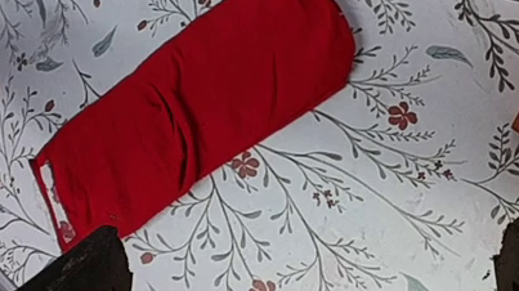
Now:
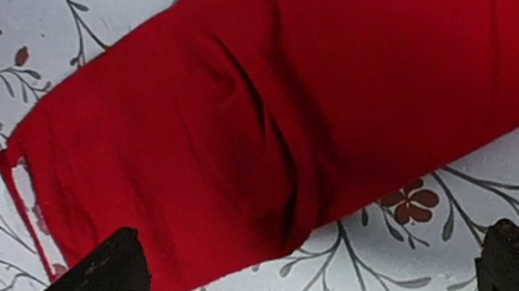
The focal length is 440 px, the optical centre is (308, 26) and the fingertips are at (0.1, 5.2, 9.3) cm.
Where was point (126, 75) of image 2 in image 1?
[109, 109]
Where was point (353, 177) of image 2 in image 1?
[211, 150]
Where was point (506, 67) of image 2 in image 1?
[281, 90]
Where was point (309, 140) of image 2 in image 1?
[192, 132]
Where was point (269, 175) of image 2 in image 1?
[175, 151]
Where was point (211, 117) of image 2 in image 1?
[150, 125]
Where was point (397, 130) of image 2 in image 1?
[231, 123]
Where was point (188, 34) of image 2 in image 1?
[140, 85]
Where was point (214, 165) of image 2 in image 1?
[151, 150]
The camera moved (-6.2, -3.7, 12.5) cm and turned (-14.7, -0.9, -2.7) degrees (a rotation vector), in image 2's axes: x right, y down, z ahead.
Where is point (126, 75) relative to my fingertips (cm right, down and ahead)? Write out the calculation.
In image 1: (109, 109)
Lens distortion: too large to triangulate
Depth ≈ 13.7 cm
Right of the camera ≈ -6.0 cm
Down from the camera ≈ 1.6 cm
From the fingertips = (right, down, depth) − fingertips = (-6.0, 1.6, 13.7) − (0.1, 5.2, 9.3) = (-6.1, -3.6, 4.4) cm
Between the fingers? no
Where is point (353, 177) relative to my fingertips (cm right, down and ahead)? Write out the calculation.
In image 1: (211, 150)
Lens distortion: small
Without the rotation = (211, 150) rotated by (14.7, 0.9, 2.7) degrees = (219, 30)
Parallax in y = 30 − 177 = -147 px
Pixels from centre = 30 − 26 = 4 px
Depth = (focal length × move down − pixels from centre × move ahead) ÷ parallax = (440 × (-3.7) − 4 × 12.5) ÷ (-147) = (-1628 − 50) ÷ (-147) = -1678 ÷ (-147) = 11.4 cm
Right of the camera ≈ 1.2 cm
Down from the camera ≈ 4.1 cm
From the fingertips = (right, down, depth) − fingertips = (1.2, 4.1, 11.4) − (0.1, 5.2, 9.3) = (1.1, -1.1, 2.1) cm
Between the fingers? no
